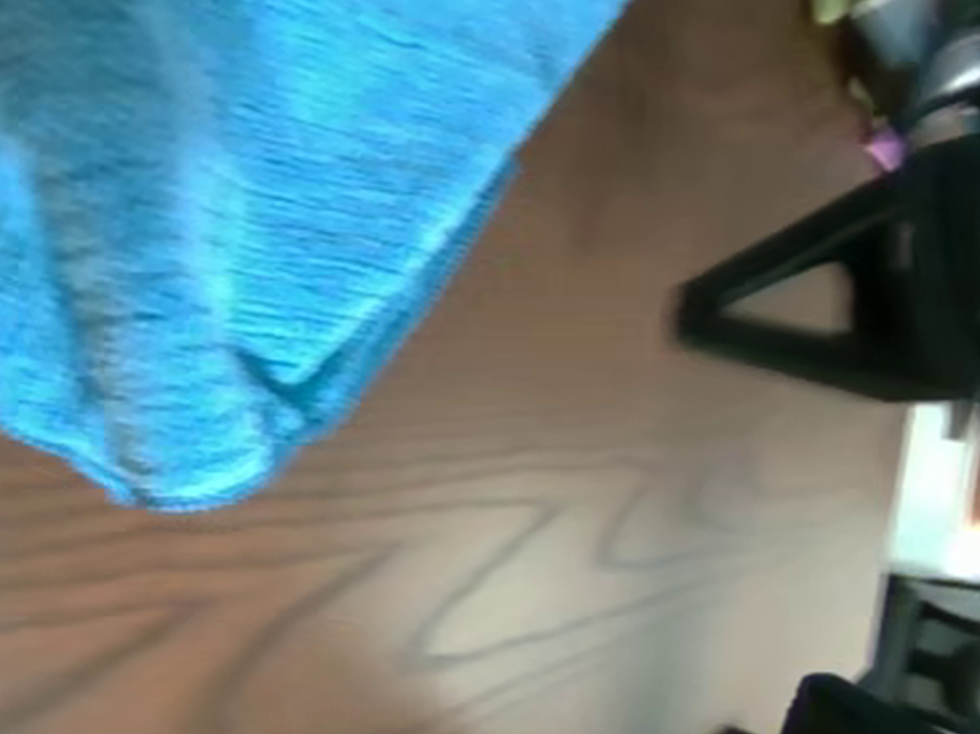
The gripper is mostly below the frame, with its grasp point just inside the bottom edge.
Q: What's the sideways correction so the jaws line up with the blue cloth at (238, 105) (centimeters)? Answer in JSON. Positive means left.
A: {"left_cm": 3.4}
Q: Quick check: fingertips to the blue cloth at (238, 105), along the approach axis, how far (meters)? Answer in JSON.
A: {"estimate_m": 0.172}
